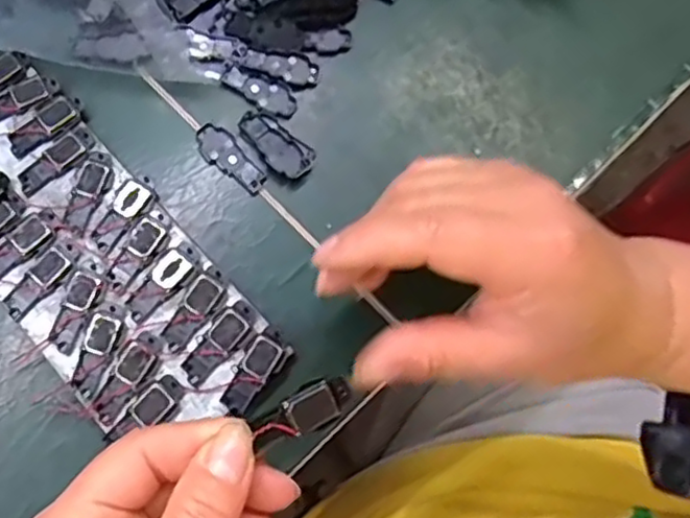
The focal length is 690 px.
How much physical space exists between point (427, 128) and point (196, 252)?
126 mm

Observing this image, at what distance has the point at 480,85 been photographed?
344 mm

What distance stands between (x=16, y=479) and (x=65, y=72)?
18.6 centimetres

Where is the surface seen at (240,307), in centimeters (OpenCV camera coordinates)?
(-4.5, 2.0, 28.8)

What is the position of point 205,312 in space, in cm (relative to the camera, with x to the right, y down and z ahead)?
(-5.9, 2.2, 28.3)

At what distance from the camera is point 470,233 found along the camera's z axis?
0.233 metres

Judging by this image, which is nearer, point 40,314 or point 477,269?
point 477,269

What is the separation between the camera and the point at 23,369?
10.75 inches

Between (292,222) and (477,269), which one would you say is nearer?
(477,269)

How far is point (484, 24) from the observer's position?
0.361 m

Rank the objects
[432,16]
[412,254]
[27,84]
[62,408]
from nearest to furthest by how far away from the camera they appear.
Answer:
[412,254] < [62,408] < [27,84] < [432,16]

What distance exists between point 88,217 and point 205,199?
0.174ft

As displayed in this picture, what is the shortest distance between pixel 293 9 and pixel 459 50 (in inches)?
3.30

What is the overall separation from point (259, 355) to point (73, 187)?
0.110m

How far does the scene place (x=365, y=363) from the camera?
0.246 metres

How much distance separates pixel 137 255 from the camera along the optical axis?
0.286 metres

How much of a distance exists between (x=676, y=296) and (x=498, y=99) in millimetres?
120

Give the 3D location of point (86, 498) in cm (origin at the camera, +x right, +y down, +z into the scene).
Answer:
(-7.8, 7.3, 20.0)

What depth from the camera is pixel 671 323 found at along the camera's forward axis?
0.878ft

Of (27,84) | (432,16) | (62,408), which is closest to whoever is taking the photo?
(62,408)

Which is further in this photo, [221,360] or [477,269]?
[221,360]

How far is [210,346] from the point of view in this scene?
28.2 cm

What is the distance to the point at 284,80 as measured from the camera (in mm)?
328
